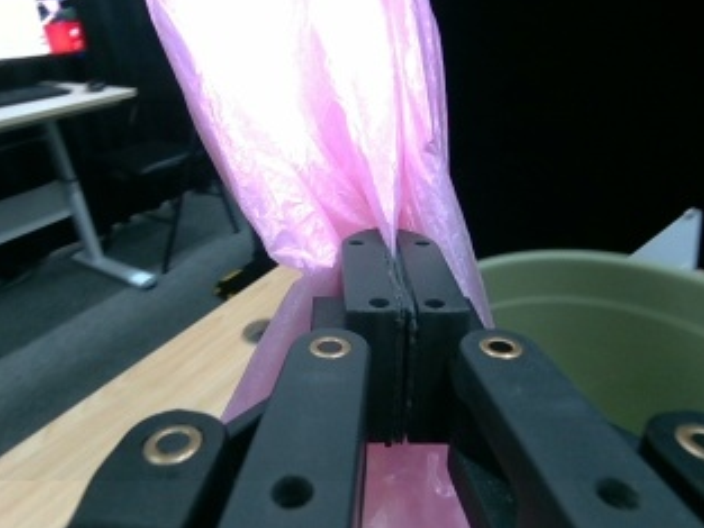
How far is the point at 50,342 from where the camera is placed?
163.2 centimetres

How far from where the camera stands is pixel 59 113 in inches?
57.52

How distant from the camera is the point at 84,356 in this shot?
5.133 feet

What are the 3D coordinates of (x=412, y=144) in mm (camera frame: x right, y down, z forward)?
(16, -32, 133)

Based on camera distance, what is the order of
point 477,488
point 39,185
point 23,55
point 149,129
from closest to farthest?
point 477,488
point 23,55
point 39,185
point 149,129

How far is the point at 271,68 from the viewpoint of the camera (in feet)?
0.446

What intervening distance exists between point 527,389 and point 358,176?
78 mm

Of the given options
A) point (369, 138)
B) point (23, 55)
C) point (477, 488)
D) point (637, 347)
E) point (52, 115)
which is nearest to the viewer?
point (477, 488)

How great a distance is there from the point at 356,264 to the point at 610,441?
0.057 metres

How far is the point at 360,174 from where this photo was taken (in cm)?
12.7

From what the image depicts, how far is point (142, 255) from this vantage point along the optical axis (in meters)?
2.116

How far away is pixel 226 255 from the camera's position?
2102 mm

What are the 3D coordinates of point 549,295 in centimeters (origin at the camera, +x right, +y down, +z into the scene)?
(12.7, 2.0, 31.3)

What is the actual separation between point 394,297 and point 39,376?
174.3 cm

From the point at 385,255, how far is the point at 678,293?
25.3 cm

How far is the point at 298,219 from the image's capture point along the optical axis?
134 mm

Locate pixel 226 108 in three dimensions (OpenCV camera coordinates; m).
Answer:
(-0.035, -0.043, 0.134)

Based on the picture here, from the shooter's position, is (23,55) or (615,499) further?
(23,55)

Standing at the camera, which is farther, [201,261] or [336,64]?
[201,261]

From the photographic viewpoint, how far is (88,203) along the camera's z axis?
2.152 m

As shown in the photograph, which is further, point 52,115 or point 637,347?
point 52,115

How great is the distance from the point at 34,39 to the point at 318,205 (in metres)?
2.100

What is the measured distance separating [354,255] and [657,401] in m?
0.286
